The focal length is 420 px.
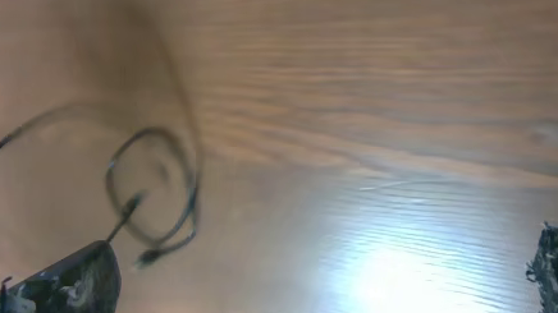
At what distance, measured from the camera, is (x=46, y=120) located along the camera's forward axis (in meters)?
0.583

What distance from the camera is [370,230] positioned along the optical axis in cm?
35.7

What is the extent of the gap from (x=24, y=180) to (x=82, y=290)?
63.5 centimetres

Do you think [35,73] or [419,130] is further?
[35,73]

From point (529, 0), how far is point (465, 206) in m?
0.156

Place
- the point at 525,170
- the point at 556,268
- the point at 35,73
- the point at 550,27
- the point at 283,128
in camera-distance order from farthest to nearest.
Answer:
the point at 35,73, the point at 283,128, the point at 525,170, the point at 550,27, the point at 556,268

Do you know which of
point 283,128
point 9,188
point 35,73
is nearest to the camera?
point 283,128

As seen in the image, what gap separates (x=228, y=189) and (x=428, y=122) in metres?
0.213

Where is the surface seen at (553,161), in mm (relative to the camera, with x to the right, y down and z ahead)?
(192, 4, 274)

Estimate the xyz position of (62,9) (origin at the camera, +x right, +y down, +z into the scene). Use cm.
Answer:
(-27.1, -18.5, 53.2)

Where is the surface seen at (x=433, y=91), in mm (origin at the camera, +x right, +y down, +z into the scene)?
(120, -51, 310)

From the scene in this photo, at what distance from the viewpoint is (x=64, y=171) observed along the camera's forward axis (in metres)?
0.578

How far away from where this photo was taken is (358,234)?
0.363 metres

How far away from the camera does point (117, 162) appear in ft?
1.702

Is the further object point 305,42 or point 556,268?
point 305,42

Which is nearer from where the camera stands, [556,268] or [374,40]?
[556,268]

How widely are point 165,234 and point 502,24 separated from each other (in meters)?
0.402

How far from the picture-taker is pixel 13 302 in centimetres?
7.4

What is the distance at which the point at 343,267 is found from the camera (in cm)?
37.7

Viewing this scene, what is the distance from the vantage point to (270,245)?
1.365ft

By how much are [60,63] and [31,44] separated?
6.8cm

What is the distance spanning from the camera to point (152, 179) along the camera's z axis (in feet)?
1.609

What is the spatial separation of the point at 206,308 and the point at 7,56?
456 mm
